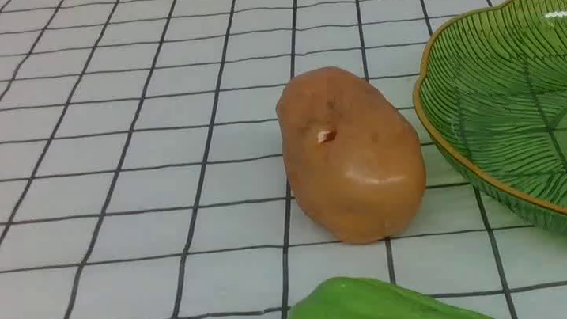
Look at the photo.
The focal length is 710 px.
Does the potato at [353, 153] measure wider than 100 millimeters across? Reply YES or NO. NO
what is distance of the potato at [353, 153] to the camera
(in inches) 11.7 inches
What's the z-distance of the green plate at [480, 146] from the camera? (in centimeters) 38.3 centimeters
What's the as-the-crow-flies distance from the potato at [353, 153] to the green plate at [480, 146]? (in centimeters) 11.1 centimeters
